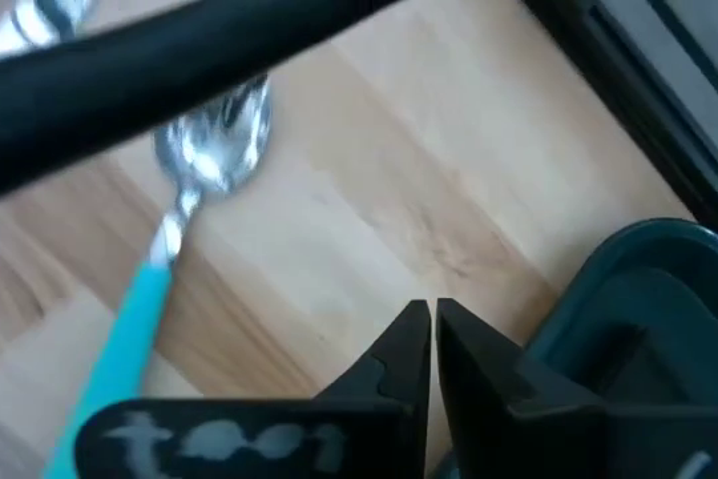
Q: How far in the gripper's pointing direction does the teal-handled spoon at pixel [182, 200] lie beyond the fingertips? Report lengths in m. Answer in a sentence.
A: The gripper's remaining advance to be level with the teal-handled spoon at pixel [182, 200] is 0.056 metres.
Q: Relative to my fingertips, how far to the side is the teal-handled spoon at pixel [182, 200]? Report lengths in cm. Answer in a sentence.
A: Centering the tool tip on the teal-handled spoon at pixel [182, 200] calls for a sideways translation of 8.9 centimetres left.
